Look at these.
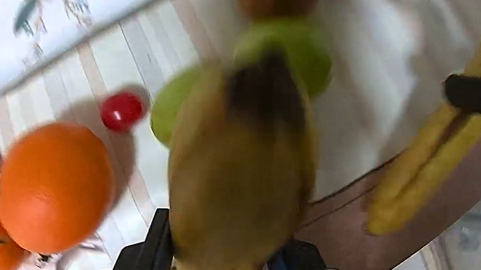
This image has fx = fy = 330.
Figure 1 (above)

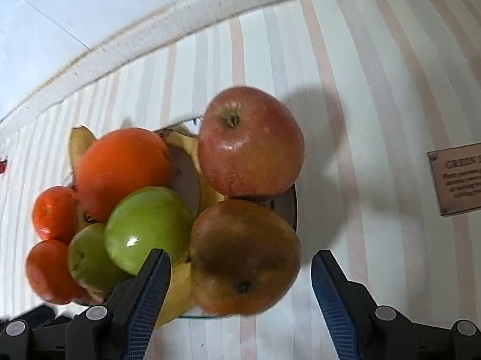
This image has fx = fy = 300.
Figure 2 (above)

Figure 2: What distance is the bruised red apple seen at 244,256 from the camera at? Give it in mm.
123 millimetres
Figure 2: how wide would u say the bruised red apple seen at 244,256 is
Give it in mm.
54 millimetres
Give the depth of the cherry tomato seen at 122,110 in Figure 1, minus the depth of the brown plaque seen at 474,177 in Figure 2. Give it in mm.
66 millimetres
